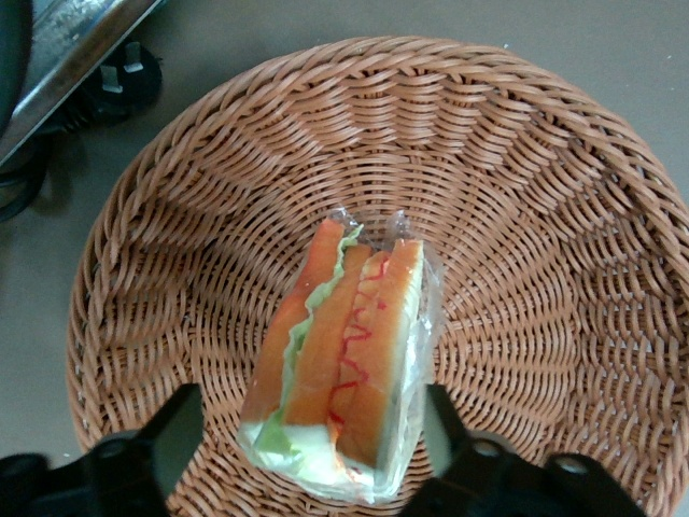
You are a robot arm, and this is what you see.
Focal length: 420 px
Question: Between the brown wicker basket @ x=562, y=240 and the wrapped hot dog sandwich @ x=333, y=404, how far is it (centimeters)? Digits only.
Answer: 16.6

